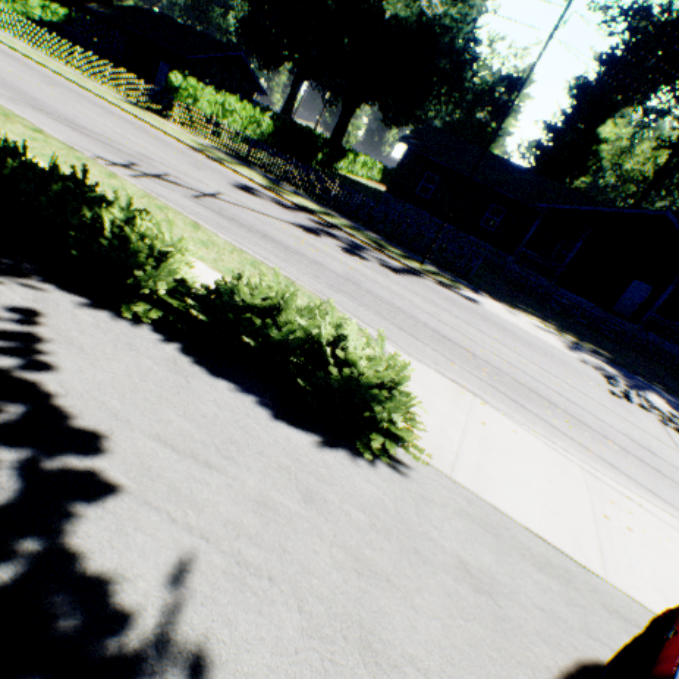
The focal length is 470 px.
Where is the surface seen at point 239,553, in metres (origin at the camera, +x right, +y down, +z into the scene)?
(-0.83, 1.75, 3.79)

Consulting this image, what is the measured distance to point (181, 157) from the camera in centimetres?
1739

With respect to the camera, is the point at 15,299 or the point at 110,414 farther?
the point at 15,299

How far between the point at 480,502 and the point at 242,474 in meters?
3.29

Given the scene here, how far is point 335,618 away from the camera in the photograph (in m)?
3.72

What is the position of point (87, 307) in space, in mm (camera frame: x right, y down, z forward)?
(-3273, -421, 5814)

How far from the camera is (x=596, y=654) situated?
480cm

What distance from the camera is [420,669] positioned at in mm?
3706

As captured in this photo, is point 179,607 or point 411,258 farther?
point 411,258

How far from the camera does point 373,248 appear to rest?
18638 millimetres

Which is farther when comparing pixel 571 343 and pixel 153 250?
pixel 571 343

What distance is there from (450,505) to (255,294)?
3657 mm

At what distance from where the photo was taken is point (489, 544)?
552cm

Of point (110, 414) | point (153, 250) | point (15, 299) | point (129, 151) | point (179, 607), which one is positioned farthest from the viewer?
point (129, 151)

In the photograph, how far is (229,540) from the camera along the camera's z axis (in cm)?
385

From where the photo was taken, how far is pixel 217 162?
20051 mm

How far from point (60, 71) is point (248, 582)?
28008mm

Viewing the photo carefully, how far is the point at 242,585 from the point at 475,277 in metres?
22.6

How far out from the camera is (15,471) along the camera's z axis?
3.43 meters

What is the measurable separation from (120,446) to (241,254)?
264 inches

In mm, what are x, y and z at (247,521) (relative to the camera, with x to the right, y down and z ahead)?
(-832, 1613, 4115)

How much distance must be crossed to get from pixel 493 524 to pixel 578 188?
58599 mm

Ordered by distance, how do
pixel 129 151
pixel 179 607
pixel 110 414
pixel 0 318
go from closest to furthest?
1. pixel 179 607
2. pixel 110 414
3. pixel 0 318
4. pixel 129 151
